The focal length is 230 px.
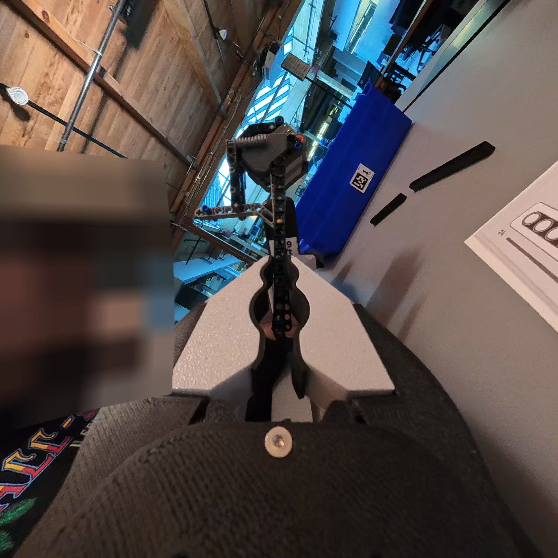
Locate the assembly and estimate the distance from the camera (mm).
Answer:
[268, 157], 181 mm

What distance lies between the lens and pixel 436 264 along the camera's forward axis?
0.156 metres

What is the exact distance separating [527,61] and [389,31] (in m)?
5.994

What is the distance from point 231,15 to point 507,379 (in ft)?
19.371

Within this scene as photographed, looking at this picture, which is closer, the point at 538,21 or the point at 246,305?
the point at 246,305

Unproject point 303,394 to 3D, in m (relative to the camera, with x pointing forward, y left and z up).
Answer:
(0.076, -0.008, -0.038)

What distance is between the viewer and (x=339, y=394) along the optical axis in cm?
6.4

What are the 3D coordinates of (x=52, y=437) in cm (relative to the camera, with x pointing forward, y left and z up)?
(24.0, 23.2, -16.3)

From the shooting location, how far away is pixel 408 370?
69 mm

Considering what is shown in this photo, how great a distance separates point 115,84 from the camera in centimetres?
246.5

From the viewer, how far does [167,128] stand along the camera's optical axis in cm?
390.2

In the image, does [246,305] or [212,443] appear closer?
[212,443]

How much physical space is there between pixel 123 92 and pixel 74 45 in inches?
23.17

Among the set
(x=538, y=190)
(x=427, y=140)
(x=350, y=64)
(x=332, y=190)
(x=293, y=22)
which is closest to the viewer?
(x=538, y=190)

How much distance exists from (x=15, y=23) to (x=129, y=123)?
4.570ft

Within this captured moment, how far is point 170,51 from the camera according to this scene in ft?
10.610

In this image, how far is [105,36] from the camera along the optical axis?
2009mm

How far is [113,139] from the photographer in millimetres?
3129
